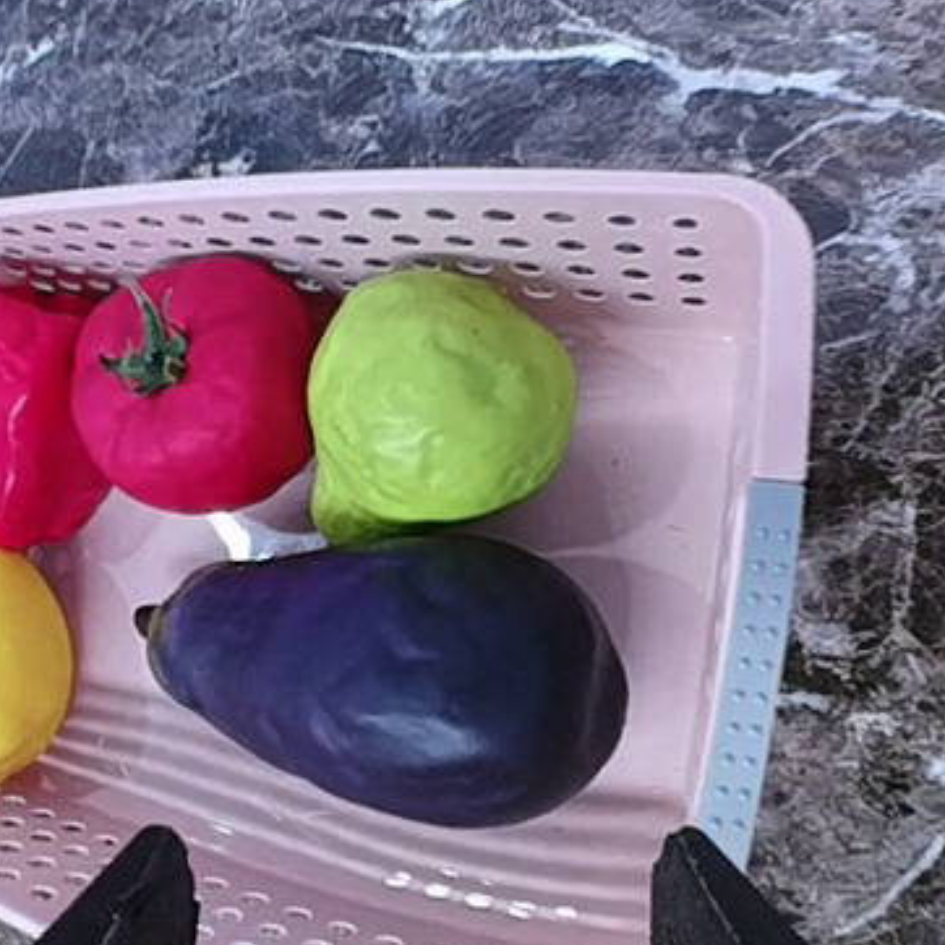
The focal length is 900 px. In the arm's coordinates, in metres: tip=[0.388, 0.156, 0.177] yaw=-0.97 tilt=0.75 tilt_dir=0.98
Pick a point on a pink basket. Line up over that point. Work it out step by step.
Pink basket: pixel (353, 928)
Spot straight below the gripper: (577, 757)
Error right in the picture ~ -0.074 m
Error up in the picture ~ -0.061 m
Picture right, in the arm's axes = (cos(yaw), sin(yaw)) = (cos(-0.97), sin(-0.97)) = (0.565, -0.825)
Picture up, in the arm's axes = (-sin(yaw), cos(yaw)) = (0.825, 0.565)
Move = error right * picture right + error up * picture up = -0.074 * (0.565, -0.825) + (-0.061) * (0.825, 0.565) = (-0.092, 0.027) m
New position = tip + move = (0.388, 0.156) + (-0.092, 0.027) = (0.296, 0.183) m
Distance to move = sqrt((-0.092)**2 + 0.027**2) = 0.096 m
Lined up before moving (within 0.02 m)? 0.096 >= 0.02, so no
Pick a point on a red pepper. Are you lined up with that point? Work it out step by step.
Red pepper: pixel (16, 479)
Spot straight below the gripper: (577, 757)
Error right in the picture ~ -0.177 m
Error up in the picture ~ 0.075 m
Picture right, in the arm's axes = (cos(yaw), sin(yaw)) = (cos(-0.97), sin(-0.97)) = (0.565, -0.825)
Picture up, in the arm's axes = (-sin(yaw), cos(yaw)) = (0.825, 0.565)
Move = error right * picture right + error up * picture up = -0.177 * (0.565, -0.825) + 0.075 * (0.825, 0.565) = (-0.038, 0.188) m
New position = tip + move = (0.388, 0.156) + (-0.038, 0.188) = (0.350, 0.344) m
Distance to move = sqrt((-0.038)**2 + 0.188**2) = 0.192 m
Lined up (within 0.02 m)? 0.192 >= 0.02, so no
